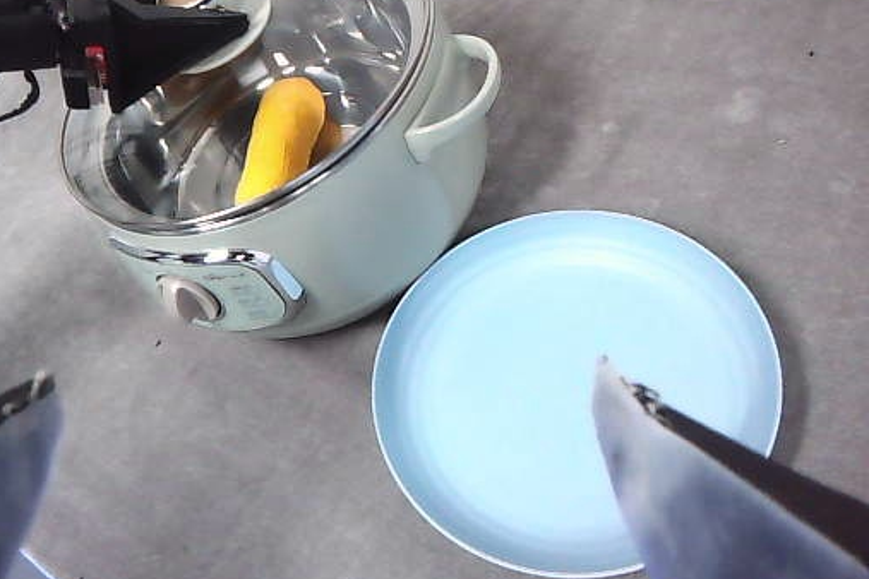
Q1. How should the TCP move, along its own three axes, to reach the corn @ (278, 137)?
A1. 3.4 cm left, then 4.0 cm down, then 36.4 cm forward

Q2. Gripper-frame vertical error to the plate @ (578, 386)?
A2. 14.4 cm down

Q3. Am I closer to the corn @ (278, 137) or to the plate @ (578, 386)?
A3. the plate

